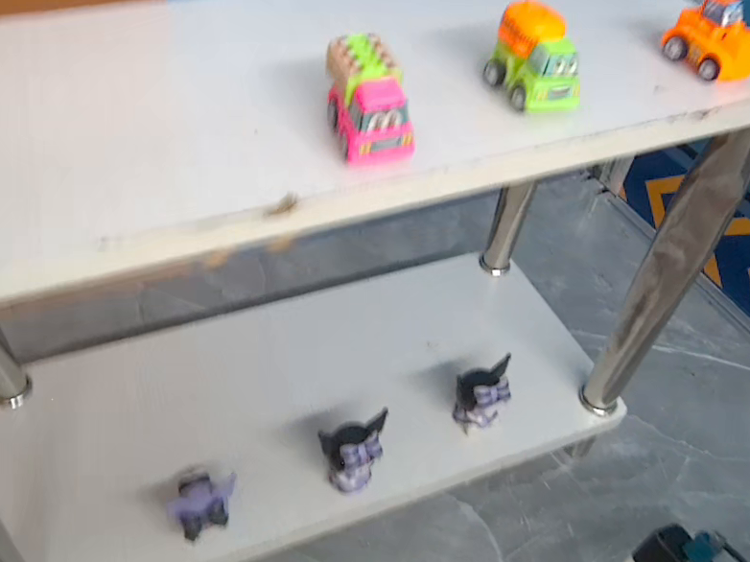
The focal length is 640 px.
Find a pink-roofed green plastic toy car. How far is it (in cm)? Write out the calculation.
Location: (366, 105)
Endpoints: (352, 34), (378, 162)
Span in the image = √((378 - 352)² + (162 - 34)²) = 131 px
Physical span ≈ 5.6 cm
Depth = focal length · physical span / span in the image = 640 · 5.6 / 131 = 27.4 cm
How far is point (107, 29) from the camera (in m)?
0.36
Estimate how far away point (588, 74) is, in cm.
34.2
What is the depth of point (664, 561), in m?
0.39
